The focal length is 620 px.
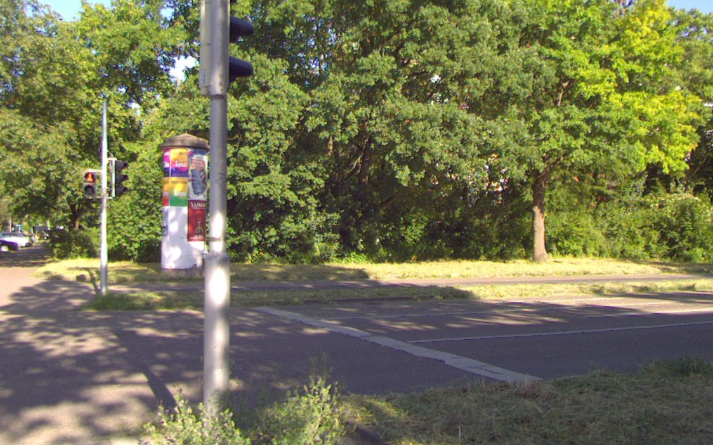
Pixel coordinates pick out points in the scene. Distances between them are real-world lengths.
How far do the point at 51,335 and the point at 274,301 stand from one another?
6.35 metres

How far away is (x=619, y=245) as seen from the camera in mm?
37587

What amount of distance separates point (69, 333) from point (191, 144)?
10.6 m

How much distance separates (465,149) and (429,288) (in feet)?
19.9

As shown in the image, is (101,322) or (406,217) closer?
(101,322)

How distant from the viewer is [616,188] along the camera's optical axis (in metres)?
42.4

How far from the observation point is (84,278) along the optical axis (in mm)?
17071

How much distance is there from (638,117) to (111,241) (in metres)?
22.0

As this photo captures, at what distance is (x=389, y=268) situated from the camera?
72.1 feet

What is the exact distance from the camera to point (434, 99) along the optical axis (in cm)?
2227

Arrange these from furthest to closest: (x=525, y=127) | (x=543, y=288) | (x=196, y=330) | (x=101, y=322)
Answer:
1. (x=525, y=127)
2. (x=543, y=288)
3. (x=101, y=322)
4. (x=196, y=330)

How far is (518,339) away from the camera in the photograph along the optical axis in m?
9.33

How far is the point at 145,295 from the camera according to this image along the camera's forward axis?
13797mm

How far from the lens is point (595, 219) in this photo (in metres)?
41.1

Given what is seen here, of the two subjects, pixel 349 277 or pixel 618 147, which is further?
pixel 618 147

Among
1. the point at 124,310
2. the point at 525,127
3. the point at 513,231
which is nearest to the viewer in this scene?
the point at 124,310

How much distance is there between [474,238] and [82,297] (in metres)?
24.2

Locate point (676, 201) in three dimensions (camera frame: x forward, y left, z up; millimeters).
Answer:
(36282, -17458, 1100)

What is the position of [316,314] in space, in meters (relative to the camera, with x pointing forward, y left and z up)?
(11.79, 0.77, -1.67)

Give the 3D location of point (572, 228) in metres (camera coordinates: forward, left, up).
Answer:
(35.93, -11.84, -0.33)

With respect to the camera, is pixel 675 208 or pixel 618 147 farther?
pixel 675 208

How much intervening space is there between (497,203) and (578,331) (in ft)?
85.7

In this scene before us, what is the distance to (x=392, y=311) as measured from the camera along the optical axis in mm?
12409
